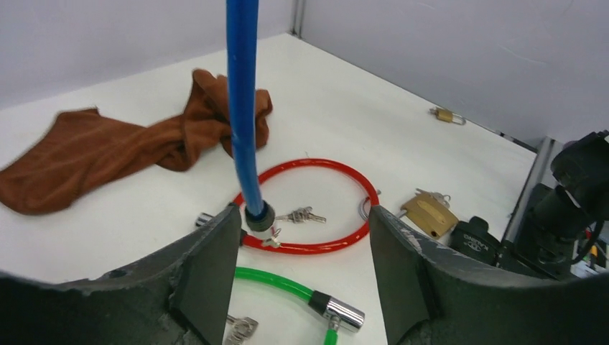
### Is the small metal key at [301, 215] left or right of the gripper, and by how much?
left 0.8 cm

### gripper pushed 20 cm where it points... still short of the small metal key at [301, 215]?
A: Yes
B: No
B

